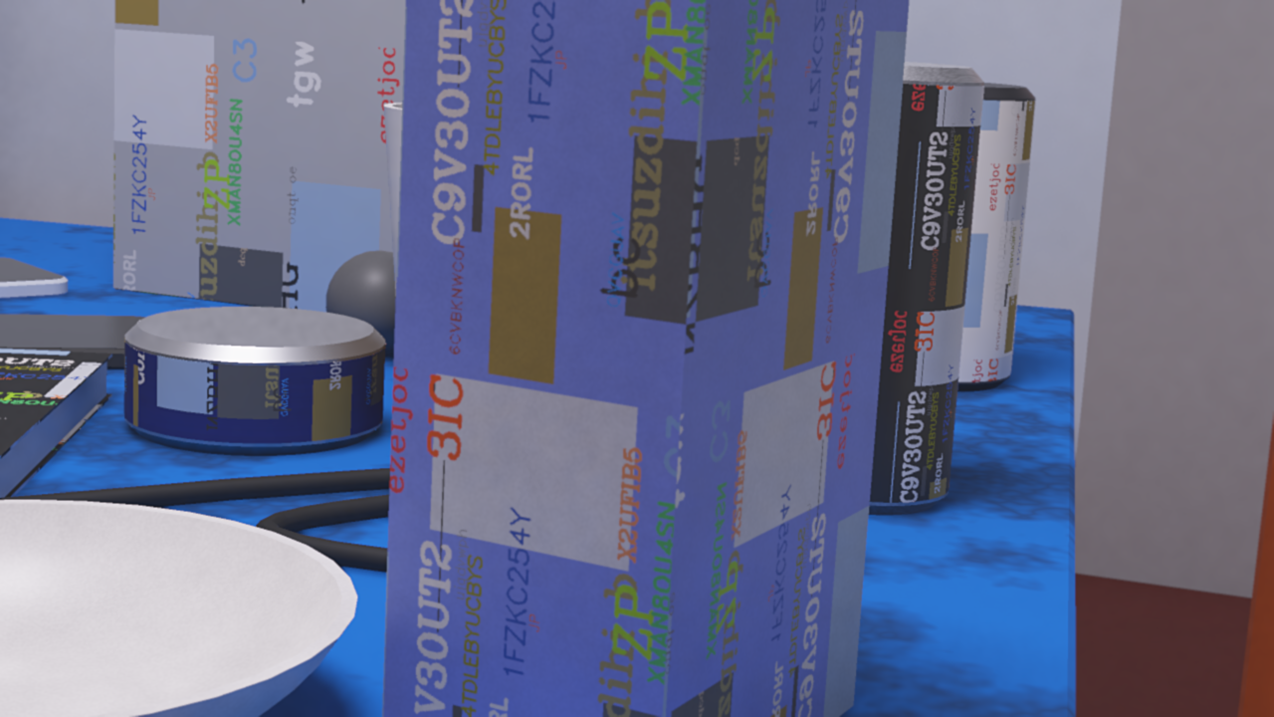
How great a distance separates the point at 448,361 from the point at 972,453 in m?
0.361

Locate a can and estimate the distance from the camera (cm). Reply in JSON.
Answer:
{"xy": [254, 380], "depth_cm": 60.6}

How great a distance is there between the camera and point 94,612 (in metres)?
0.429

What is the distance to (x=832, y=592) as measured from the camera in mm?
402

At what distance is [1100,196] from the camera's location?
3.560 feet

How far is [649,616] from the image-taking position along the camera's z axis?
336 mm

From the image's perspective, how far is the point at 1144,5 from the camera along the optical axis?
2.907m

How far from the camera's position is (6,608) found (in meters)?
0.429

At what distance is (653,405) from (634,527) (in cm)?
2.2

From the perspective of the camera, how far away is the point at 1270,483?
1.785 meters

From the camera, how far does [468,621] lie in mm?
354

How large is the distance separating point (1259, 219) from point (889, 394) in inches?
98.00

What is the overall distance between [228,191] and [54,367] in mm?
244

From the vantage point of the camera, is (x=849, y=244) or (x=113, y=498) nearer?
(x=849, y=244)

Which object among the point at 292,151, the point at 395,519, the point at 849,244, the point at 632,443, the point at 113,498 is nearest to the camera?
the point at 632,443

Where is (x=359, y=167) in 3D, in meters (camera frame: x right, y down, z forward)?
(-0.123, -0.084, 0.860)

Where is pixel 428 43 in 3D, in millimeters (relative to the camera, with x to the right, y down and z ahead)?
(-37, -55, 342)

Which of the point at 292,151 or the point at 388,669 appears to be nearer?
the point at 388,669
